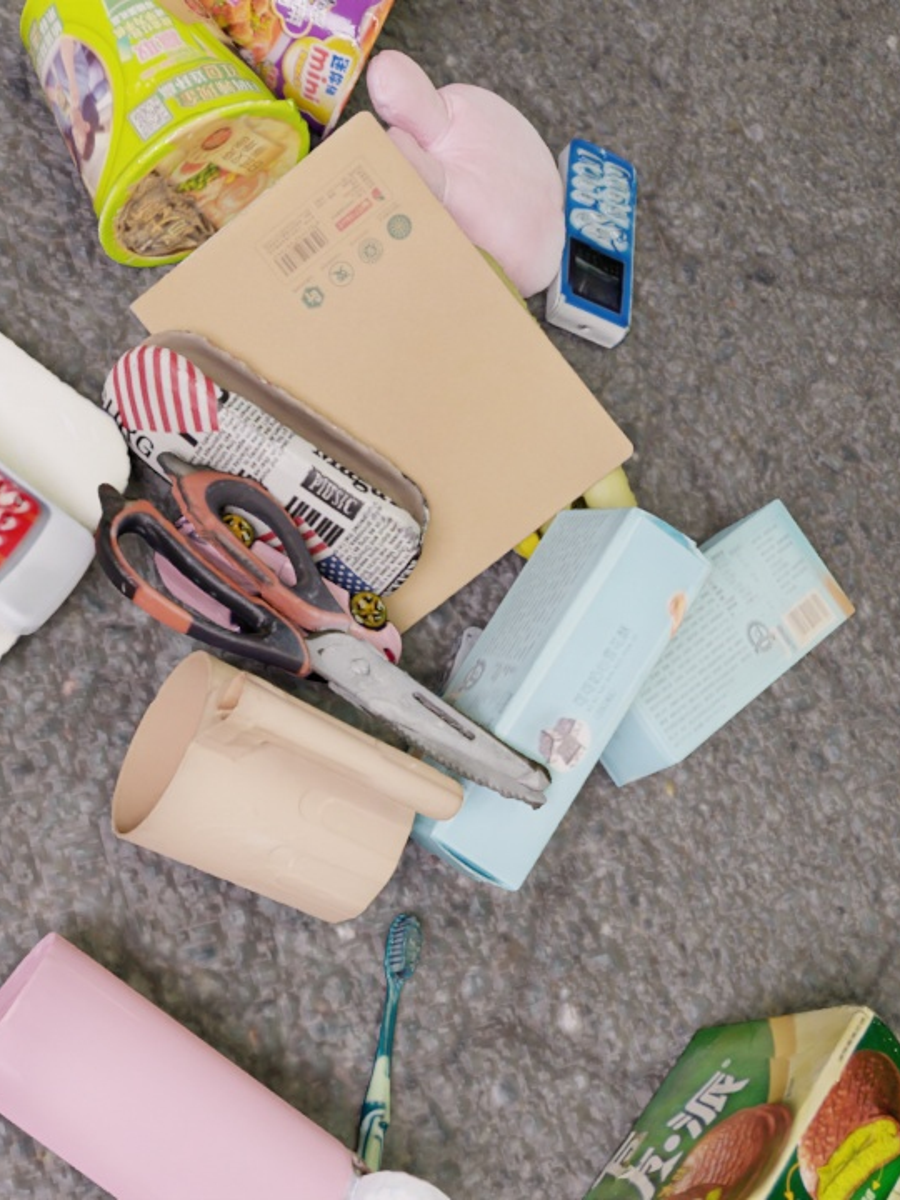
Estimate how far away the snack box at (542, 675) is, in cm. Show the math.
Edges: (650, 513), (445, 862)
Actual size: about 18.2 cm
Apparent size = sqrt((650 - 445)^2 + (862 - 513)^2) = 405 px
Focal length: about 1530 px
Depth = focal length * actual size / apparent size = 1530 * 18.2 / 405 = 68.8 cm
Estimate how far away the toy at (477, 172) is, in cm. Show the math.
Edges: (375, 54), (556, 279)
Actual size: about 15.3 cm
Apparent size = sqrt((556 - 375)^2 + (279 - 54)^2) = 289 px
Depth = focal length * actual size / apparent size = 1530 * 15.3 / 289 = 81.0 cm
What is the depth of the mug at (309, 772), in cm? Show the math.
Edges: (136, 729), (398, 863)
Actual size: about 12.1 cm
Apparent size = sqrt((398 - 136)^2 + (863 - 729)^2) = 294 px
Depth = focal length * actual size / apparent size = 1530 * 12.1 / 294 = 63.0 cm
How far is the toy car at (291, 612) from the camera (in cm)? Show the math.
Edges: (123, 570), (422, 691)
Actual size: about 14.6 cm
Apparent size = sqrt((422 - 123)^2 + (691 - 570)^2) = 323 px
Depth = focal length * actual size / apparent size = 1530 * 14.6 / 323 = 69.2 cm
